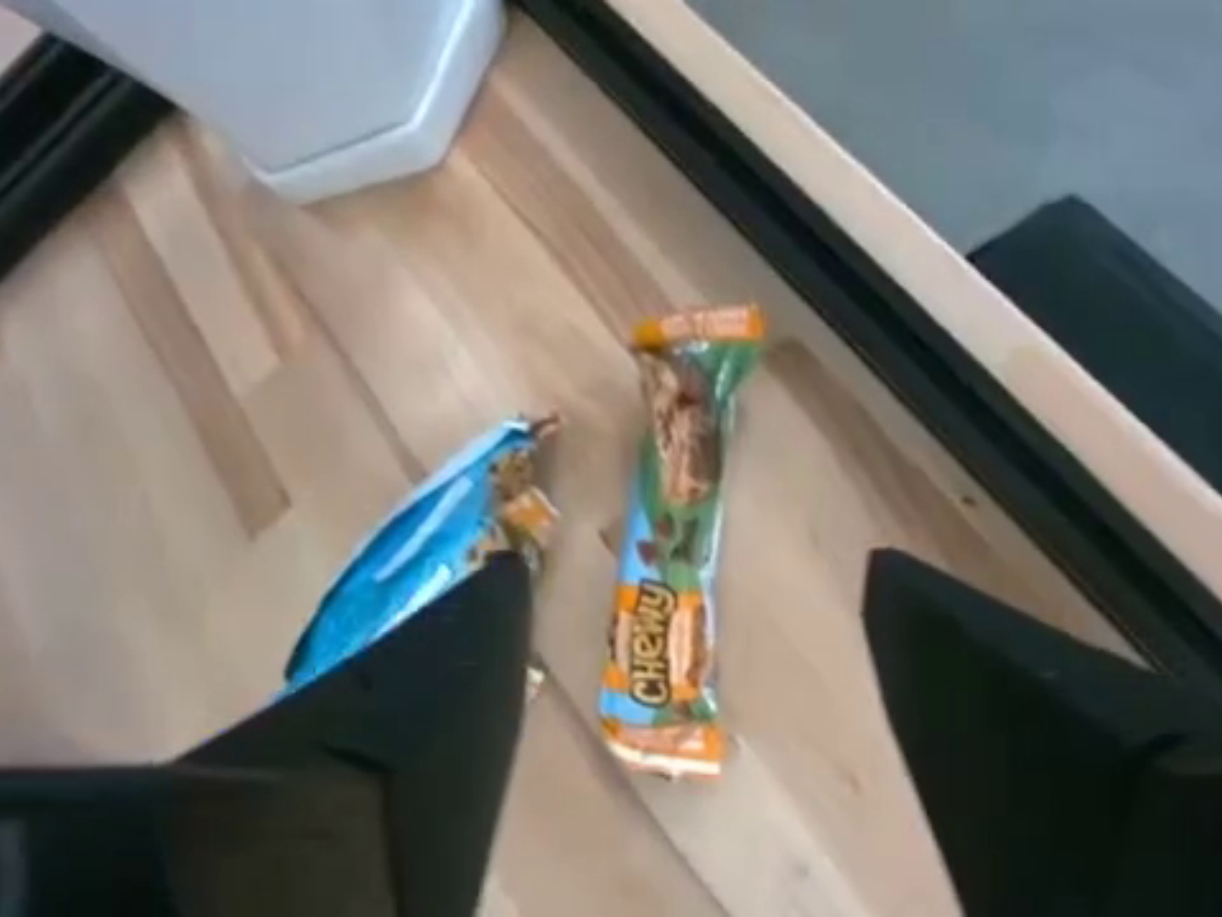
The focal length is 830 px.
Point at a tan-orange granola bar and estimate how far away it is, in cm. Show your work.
Location: (681, 533)
Edges: (658, 772), (700, 308)
Size in pixels = sqrt((700 - 658)**2 + (772 - 308)**2) = 466 px
Physical size ~ 13.4 cm
Depth = focal length * physical size / size in pixels = 830 * 13.4 / 466 = 23.9 cm
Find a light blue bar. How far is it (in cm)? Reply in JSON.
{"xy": [418, 554], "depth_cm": 25.1}
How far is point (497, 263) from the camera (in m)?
0.299
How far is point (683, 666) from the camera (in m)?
0.228
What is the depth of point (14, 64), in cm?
38.9
